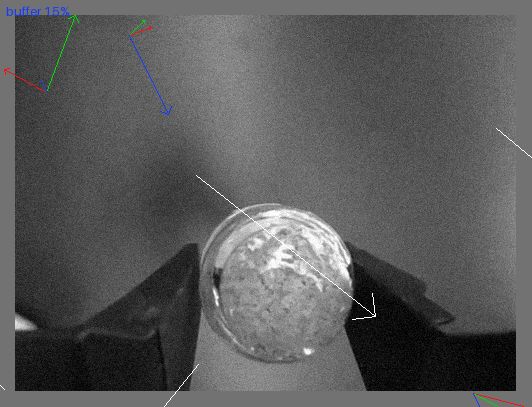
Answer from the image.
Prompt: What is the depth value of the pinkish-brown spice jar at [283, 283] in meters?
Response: ~0.084 m

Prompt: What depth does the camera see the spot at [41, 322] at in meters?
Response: ~0.185 m

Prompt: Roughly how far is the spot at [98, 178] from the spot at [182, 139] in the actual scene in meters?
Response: ~0.053 m

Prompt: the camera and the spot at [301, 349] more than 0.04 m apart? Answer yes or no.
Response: yes

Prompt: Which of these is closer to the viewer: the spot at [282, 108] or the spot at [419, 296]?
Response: the spot at [419, 296]

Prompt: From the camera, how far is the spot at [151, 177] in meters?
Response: ~0.194 m

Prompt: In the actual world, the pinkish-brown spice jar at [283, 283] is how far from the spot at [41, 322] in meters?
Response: ~0.176 m

